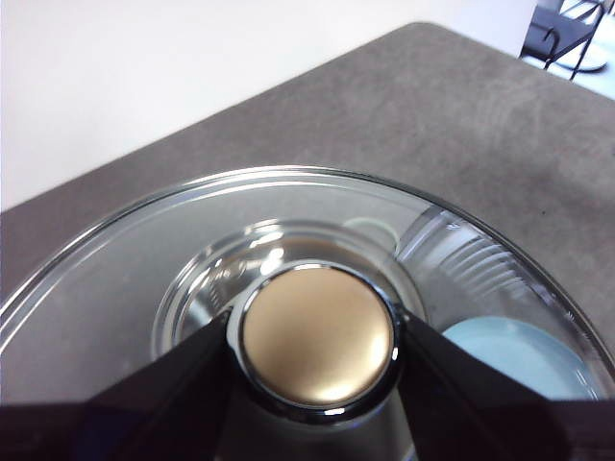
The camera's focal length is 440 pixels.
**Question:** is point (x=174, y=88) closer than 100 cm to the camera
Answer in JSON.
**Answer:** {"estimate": true}

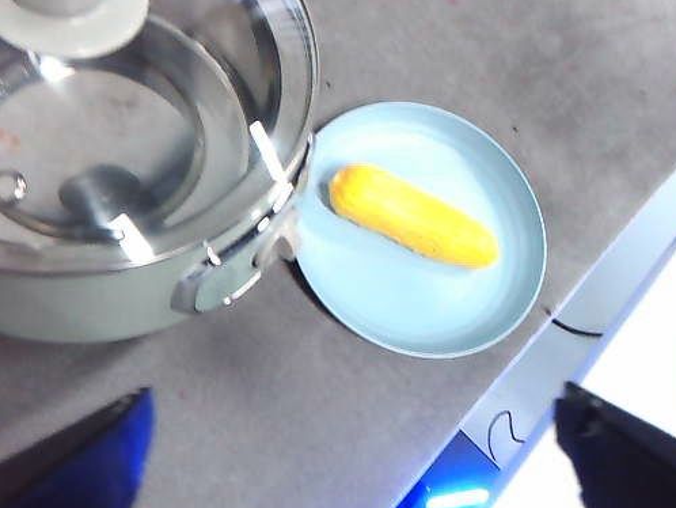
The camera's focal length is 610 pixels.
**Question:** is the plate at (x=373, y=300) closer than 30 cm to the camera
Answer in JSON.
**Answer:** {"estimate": false}

